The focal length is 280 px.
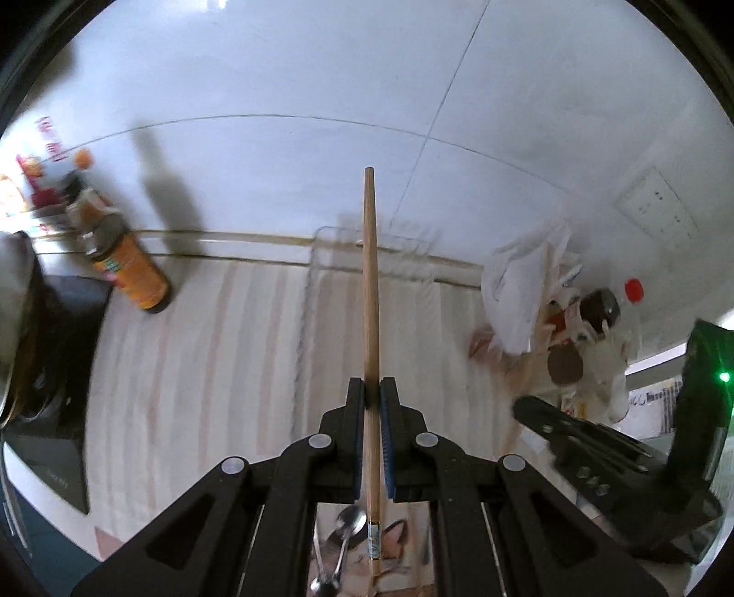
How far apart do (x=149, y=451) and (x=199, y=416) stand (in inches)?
4.24

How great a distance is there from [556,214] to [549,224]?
0.068 ft

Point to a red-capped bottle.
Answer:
(632, 291)

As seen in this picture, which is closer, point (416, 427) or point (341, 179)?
point (416, 427)

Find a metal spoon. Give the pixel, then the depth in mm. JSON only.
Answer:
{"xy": [345, 532], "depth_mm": 288}

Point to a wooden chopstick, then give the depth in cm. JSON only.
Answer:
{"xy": [369, 284], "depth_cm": 15.1}

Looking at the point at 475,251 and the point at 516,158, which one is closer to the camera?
the point at 516,158

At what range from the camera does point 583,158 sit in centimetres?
23.6

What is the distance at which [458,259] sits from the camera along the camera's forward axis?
1.520 feet

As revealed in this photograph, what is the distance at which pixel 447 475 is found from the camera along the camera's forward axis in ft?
0.213

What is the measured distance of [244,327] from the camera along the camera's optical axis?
37.5 cm

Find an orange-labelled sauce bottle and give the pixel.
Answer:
(130, 271)

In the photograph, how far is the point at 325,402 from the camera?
360mm

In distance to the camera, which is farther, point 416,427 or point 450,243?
point 450,243

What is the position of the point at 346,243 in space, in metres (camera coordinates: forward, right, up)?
(0.429, -0.042, 0.108)

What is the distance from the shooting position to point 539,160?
260 mm

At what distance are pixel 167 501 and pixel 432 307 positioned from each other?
0.511 metres

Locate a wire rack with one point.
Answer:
(337, 266)

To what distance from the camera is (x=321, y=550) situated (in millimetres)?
274

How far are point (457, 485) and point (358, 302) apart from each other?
0.367 meters

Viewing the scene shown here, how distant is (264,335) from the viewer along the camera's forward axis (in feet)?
1.237

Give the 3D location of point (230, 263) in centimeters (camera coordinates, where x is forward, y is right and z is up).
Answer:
(40.6, -22.8, 7.9)
